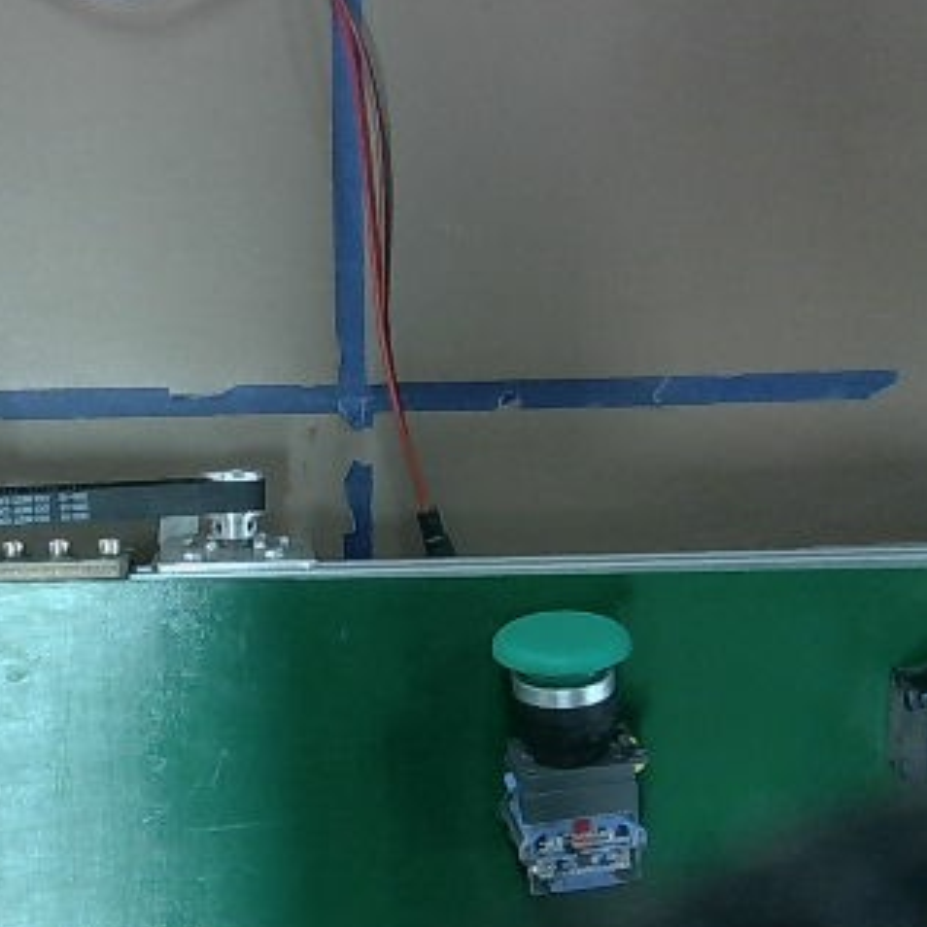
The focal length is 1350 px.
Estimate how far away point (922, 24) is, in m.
0.44
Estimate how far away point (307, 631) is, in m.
0.40
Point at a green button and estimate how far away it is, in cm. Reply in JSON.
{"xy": [546, 648], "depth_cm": 39.4}
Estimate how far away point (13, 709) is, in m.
0.41
